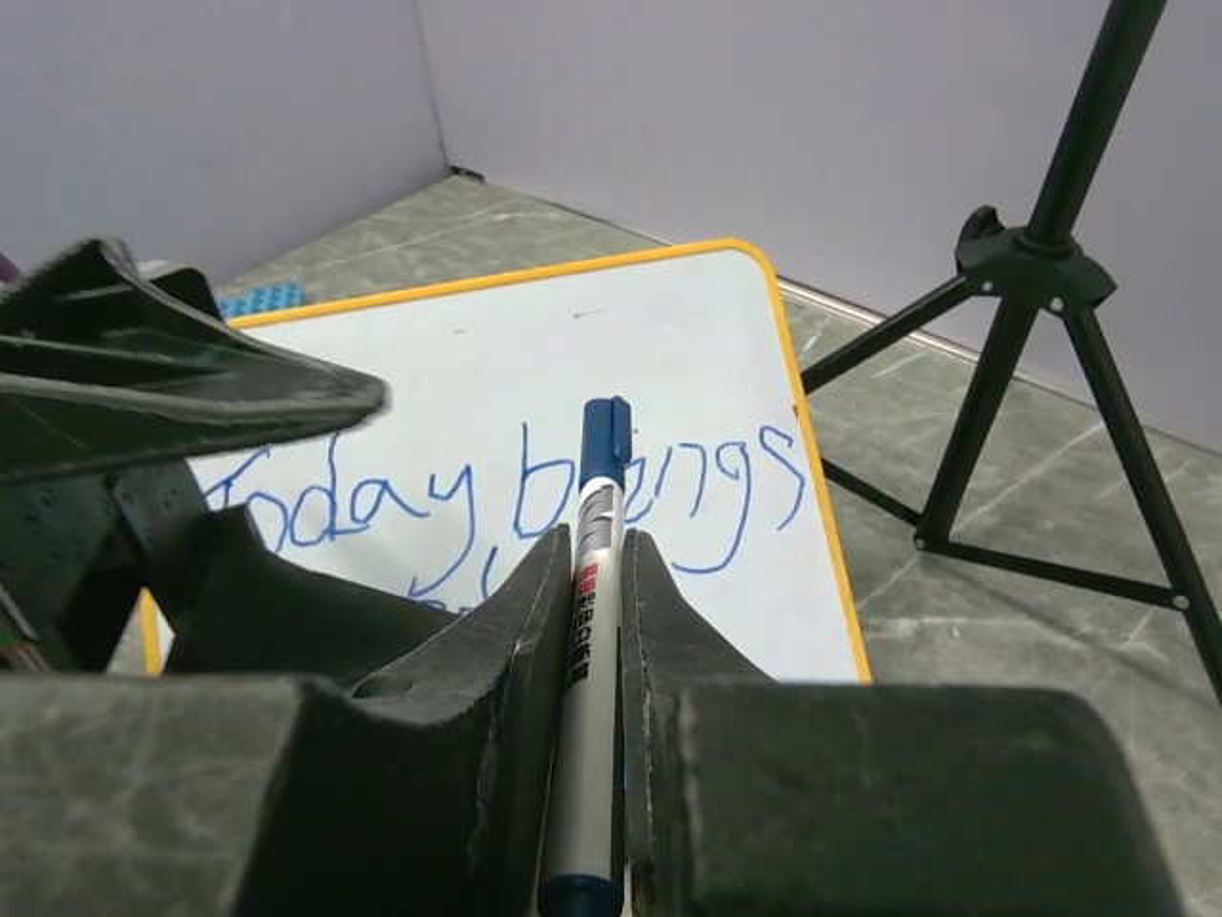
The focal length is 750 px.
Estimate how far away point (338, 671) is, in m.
0.183
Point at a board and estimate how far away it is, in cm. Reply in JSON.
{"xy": [422, 505], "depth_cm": 38.3}
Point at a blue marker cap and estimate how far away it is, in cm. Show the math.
Location: (608, 415)
Opposite edges: (583, 441), (630, 443)
Apparent size = sqrt((630 - 583)**2 + (443 - 441)**2) = 47 px
Actual size ~ 1.2 cm
Depth = focal length * actual size / apparent size = 750 * 1.2 / 47 = 19.1 cm
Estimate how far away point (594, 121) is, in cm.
80.5
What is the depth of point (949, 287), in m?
0.368
